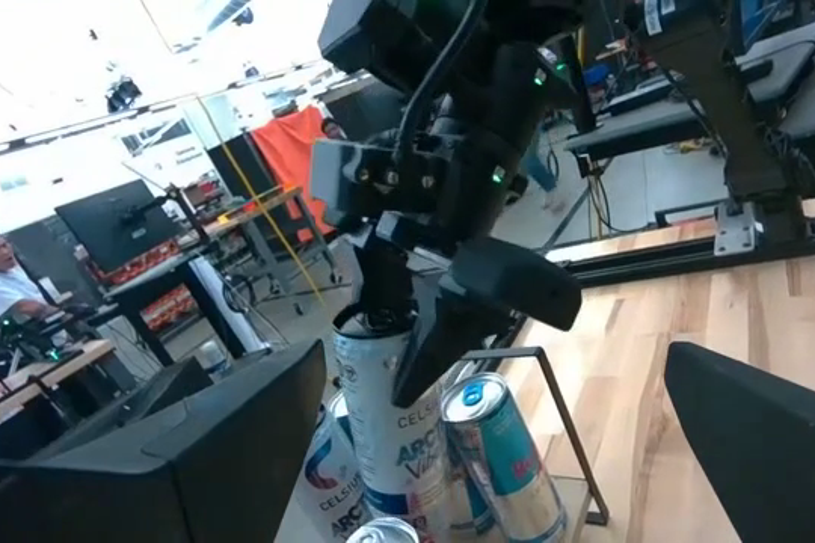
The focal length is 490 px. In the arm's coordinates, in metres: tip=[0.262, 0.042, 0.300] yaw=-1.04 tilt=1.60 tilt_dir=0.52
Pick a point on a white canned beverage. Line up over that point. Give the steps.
White canned beverage: pixel (399, 435)
Going straight down, the gripper lands: below the image
Offset right in the image ≈ -0.084 m
Offset up in the image ≈ 0.137 m
Image right, in the arm's axes = (cos(yaw), sin(yaw)) = (cos(-1.04), sin(-1.04)) = (0.506, -0.862)
Image up, in the arm's axes = (-sin(yaw), cos(yaw)) = (0.862, 0.506)
Move = offset right * image right + offset up * image up = -0.084 * (0.506, -0.862) + 0.137 * (0.862, 0.506) = (0.076, 0.142) m
Goal = tip + move = (0.262, 0.042) + (0.076, 0.142) = (0.338, 0.184) m
Length of the move = sqrt(0.076^2 + 0.142^2) = 0.161 m
Lined up before moving (within 0.02 m)? 0.161 >= 0.02, so no
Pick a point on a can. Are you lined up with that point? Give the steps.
Can: pixel (489, 436)
Going straight down, the gripper lands: below the image
Offset right in the image ≈ -0.044 m
Offset up in the image ≈ 0.178 m
Image right, in the arm's axes = (cos(yaw), sin(yaw)) = (cos(-1.04), sin(-1.04)) = (0.506, -0.862)
Image up, in the arm's axes = (-sin(yaw), cos(yaw)) = (0.862, 0.506)
Move = offset right * image right + offset up * image up = -0.044 * (0.506, -0.862) + 0.178 * (0.862, 0.506) = (0.131, 0.128) m
Goal = tip + move = (0.262, 0.042) + (0.131, 0.128) = (0.393, 0.170) m
Length of the move = sqrt(0.131^2 + 0.128^2) = 0.183 m
Lined up (within 0.02 m)? 0.183 >= 0.02, so no
